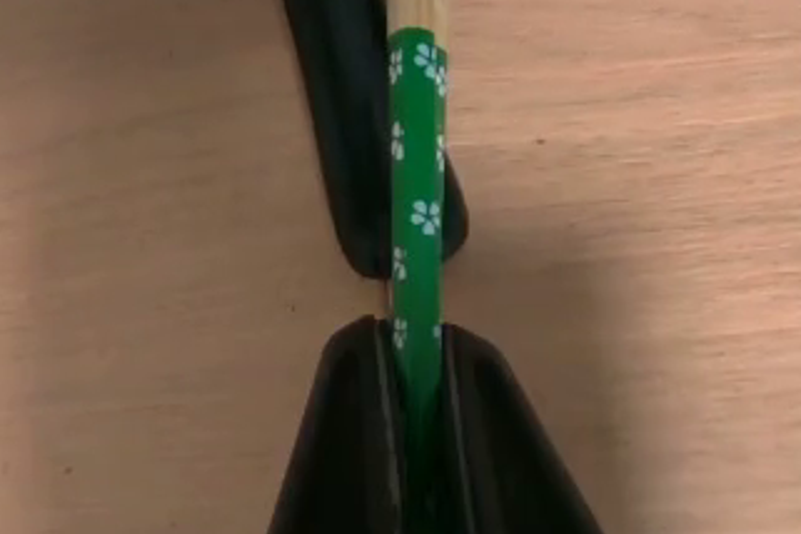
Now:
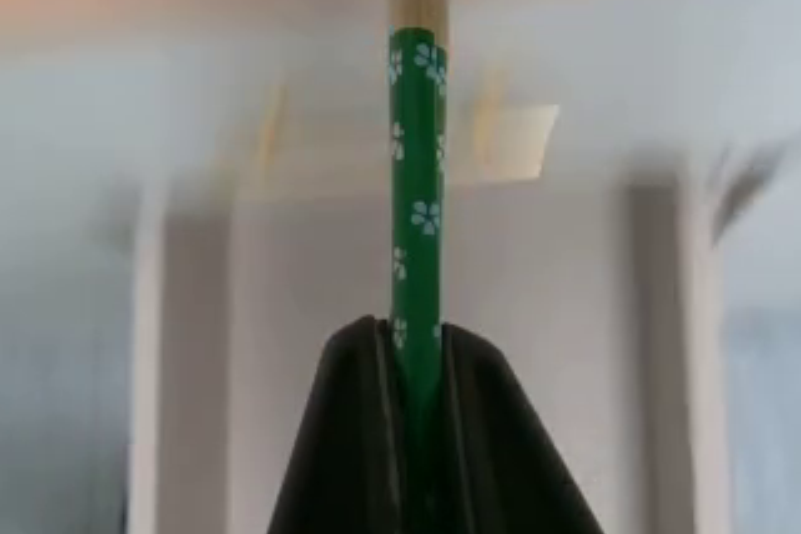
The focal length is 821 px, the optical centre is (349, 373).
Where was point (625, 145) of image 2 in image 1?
hidden
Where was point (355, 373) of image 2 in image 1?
on the gripper
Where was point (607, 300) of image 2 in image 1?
hidden
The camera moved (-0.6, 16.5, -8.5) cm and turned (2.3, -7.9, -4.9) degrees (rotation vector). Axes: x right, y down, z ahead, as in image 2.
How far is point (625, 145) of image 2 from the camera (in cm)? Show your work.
Same point in image 1: hidden, so can't triangulate
Estimated depth ≈ 41.7 cm
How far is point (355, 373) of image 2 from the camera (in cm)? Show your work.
Same point in image 1: it moves with the camera, so can't triangulate
Estimated depth ≈ 11.1 cm
